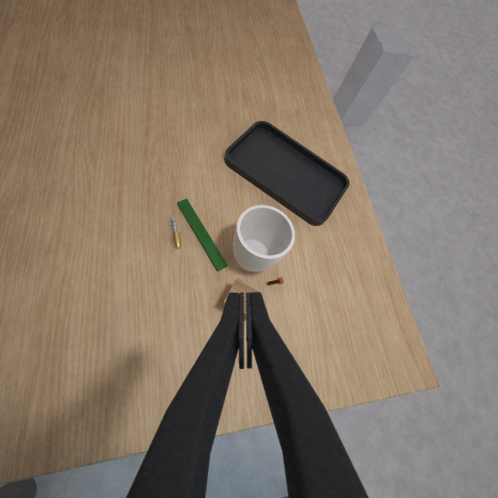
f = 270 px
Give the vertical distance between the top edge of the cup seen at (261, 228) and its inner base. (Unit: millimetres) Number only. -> 79
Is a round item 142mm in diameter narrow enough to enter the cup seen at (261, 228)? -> no
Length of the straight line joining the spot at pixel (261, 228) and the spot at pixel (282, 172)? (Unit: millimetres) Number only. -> 156
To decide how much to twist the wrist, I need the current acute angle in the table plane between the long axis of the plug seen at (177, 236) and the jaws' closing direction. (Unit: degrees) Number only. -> 76
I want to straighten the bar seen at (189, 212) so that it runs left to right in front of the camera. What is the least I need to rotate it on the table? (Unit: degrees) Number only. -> 57
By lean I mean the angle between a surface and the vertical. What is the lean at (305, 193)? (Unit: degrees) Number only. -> 90
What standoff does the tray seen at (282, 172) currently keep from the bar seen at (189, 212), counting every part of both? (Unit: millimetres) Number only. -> 106
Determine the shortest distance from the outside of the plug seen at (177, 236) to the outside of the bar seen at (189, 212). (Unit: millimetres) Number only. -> 15
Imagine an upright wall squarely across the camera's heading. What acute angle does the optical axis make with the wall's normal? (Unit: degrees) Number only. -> 63
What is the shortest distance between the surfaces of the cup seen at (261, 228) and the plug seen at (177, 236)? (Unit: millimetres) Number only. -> 78
